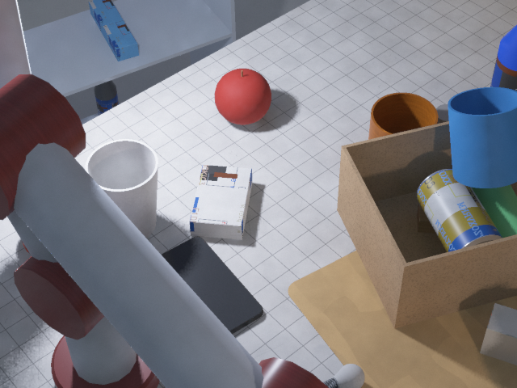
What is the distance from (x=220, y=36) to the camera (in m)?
2.111

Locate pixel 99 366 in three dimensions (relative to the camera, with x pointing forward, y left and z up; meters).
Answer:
(1.022, 0.172, -0.187)

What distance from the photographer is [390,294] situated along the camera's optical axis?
1.119 metres

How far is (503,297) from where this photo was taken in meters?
1.158

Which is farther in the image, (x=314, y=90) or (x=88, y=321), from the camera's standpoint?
(x=314, y=90)

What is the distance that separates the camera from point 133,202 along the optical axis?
1.164m

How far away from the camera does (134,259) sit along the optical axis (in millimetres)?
809

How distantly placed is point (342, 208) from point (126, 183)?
0.939 ft

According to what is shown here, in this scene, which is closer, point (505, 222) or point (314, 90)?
point (505, 222)

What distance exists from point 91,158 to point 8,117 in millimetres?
347

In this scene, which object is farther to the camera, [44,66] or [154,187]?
[44,66]

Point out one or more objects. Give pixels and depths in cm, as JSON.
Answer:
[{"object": "can", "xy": [455, 212], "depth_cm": 114.3}, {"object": "phone", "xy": [214, 284], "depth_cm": 117.5}]

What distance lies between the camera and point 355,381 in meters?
1.058

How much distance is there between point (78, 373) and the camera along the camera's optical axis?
41.40 inches

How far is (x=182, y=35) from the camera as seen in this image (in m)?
2.115

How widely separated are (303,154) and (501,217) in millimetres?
302

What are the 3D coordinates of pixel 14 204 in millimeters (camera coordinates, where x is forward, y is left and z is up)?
(843, 218, -10)

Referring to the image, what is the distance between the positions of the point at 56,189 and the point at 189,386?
207 mm
